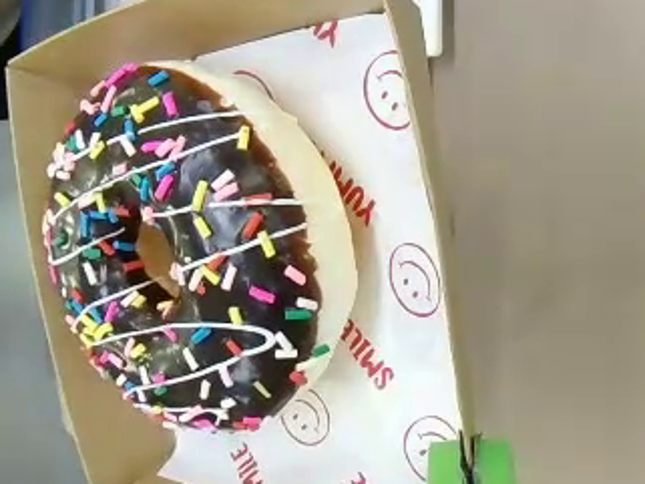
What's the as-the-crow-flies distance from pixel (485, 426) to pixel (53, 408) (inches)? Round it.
85

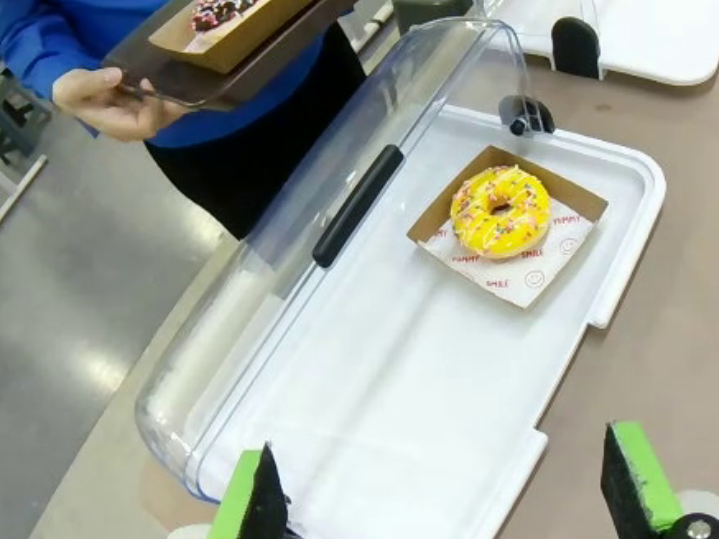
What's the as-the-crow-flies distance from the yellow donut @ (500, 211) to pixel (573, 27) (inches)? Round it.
9

